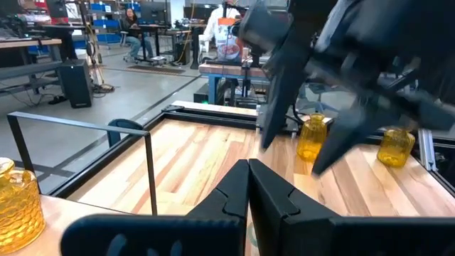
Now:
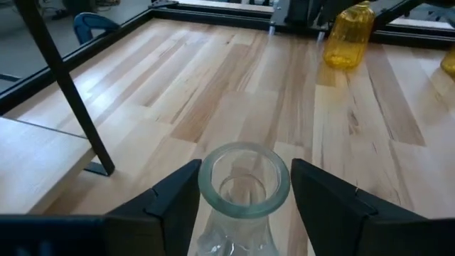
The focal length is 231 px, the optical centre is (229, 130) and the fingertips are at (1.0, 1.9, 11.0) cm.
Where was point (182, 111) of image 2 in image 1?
[200, 196]
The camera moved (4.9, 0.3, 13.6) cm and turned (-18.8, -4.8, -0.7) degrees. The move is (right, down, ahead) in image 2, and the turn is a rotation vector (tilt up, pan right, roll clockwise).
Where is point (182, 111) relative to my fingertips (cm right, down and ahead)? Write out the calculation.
In image 1: (200, 196)
Lens distortion: small
With the camera's turn undone = (200, 196) rotated by (18.8, 4.8, 0.7) degrees = (220, 118)
Parallax in x = 220 − 182 = 38 px
Pixels from centre = 220 − 229 = -9 px
Depth = (focal length × move right − pixels from centre × move ahead) ÷ parallax = (231 × 4.9 − (-9) × 13.6) ÷ 38 = (1131.9 − (-122.4)) ÷ 38 = 1254.3 ÷ 38 = 33.0 cm
Right of the camera = (x − centre x) × depth ÷ focal length = (182 − 229) × 33.0 ÷ 231 = -6.7 cm
Down from the camera = (y − centre y) × depth ÷ focal length = (111 − 130) × 33.0 ÷ 231 = -2.7 cm
From the fingertips = (right, down, depth) − fingertips = (-6.7, -2.7, 33.0) − (1.0, 1.9, 11.0) = (-7.7, -4.6, 22.0) cm
If I closed now, would that point be between the fingertips? no
